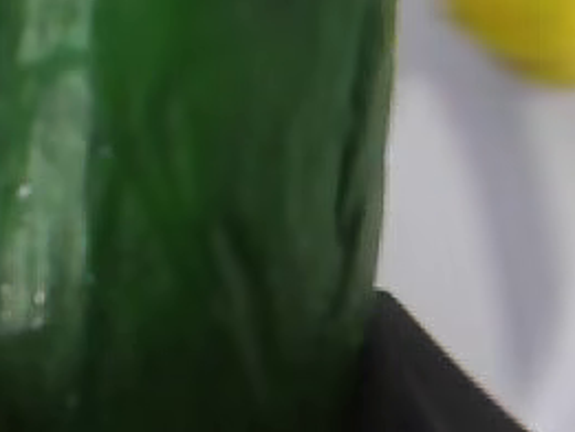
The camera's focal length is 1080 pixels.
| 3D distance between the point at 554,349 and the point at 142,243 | 17.2 cm |
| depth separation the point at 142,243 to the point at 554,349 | 15.6 cm |
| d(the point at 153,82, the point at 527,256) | 17.0 cm |
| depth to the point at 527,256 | 24.3 cm |
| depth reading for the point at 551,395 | 24.5 cm |
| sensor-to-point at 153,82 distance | 8.5 cm |
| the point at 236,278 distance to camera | 9.0 cm |
